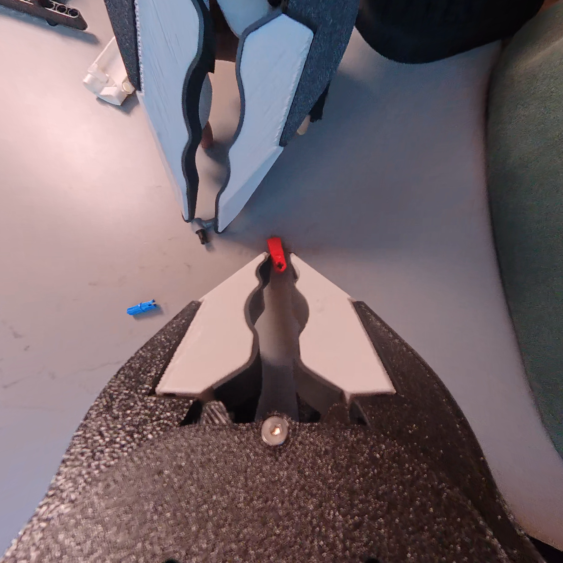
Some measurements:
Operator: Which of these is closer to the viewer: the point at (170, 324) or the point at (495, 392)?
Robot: The point at (170, 324)
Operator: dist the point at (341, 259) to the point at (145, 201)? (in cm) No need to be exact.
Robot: 13 centimetres
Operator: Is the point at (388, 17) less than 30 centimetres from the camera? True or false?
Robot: True
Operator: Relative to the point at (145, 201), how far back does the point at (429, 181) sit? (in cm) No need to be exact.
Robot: 2 centimetres
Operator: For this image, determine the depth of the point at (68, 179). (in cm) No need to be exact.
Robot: 15 centimetres
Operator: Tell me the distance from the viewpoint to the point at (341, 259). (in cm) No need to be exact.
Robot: 16 centimetres
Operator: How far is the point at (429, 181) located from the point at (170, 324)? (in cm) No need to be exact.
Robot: 20 centimetres
